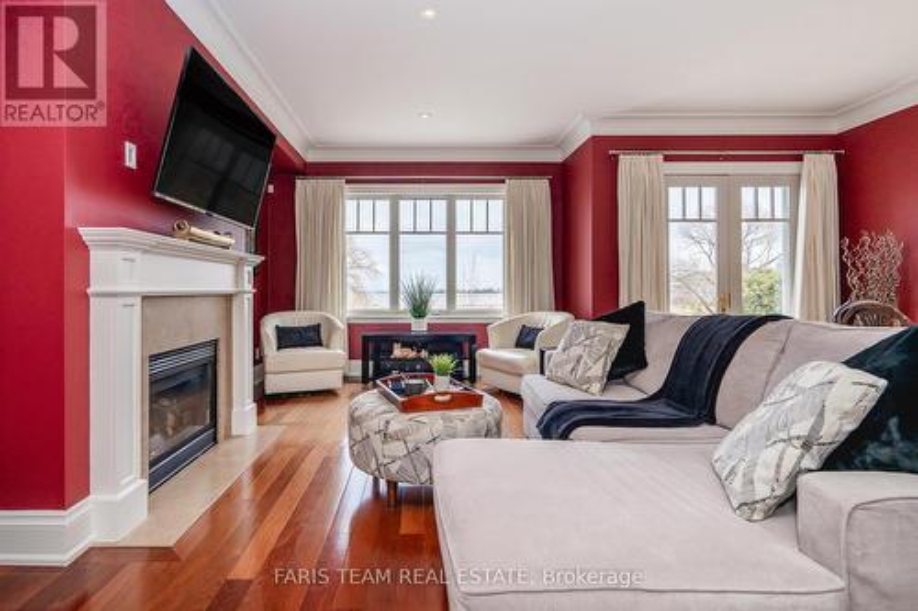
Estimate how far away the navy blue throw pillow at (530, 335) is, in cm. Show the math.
Endpoints: (532, 325), (522, 349)
Physical size ≈ 27.0 cm
Size in pixels = √((532 - 522)² + (349 - 325)²) = 26 px
Focal length ≈ 530 px
Depth = focal length × physical size / size in pixels = 530 × 27.0 / 26 = 550.4 cm
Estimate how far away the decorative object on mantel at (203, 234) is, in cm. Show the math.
Endpoints: (172, 226), (235, 242)
Physical size ≈ 35.9 cm
Size in pixels = √((235 - 172)² + (242 - 226)²) = 65 px
Depth = focal length × physical size / size in pixels = 530 × 35.9 / 65 = 292.7 cm
